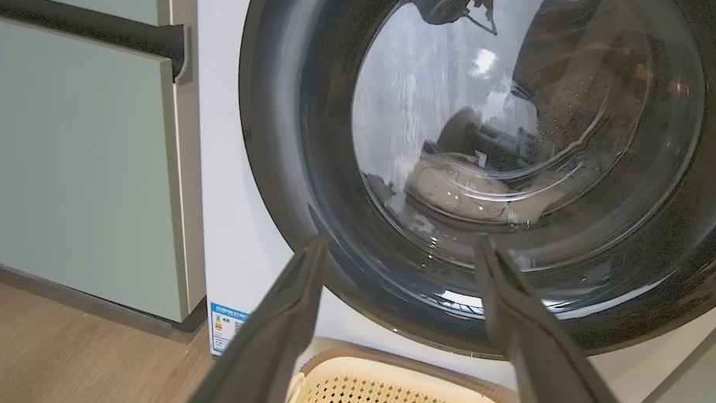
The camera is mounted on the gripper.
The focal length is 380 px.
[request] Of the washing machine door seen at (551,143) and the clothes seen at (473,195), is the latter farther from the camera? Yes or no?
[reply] yes
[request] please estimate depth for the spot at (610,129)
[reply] 31.0 cm
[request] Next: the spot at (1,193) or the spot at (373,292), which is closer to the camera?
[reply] the spot at (373,292)
